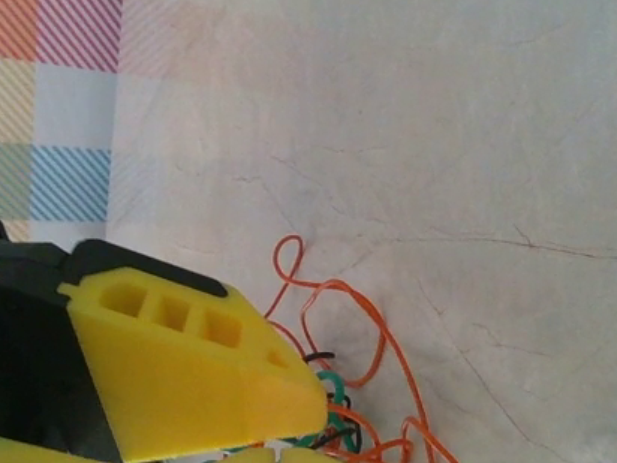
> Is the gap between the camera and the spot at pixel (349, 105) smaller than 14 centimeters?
No.
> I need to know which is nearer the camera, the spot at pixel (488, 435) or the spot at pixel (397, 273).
The spot at pixel (488, 435).
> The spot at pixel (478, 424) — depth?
Roughly 17.0 centimeters.
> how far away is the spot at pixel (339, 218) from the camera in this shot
Roughly 23.5 centimeters.
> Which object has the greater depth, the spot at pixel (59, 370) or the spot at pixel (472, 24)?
The spot at pixel (472, 24).
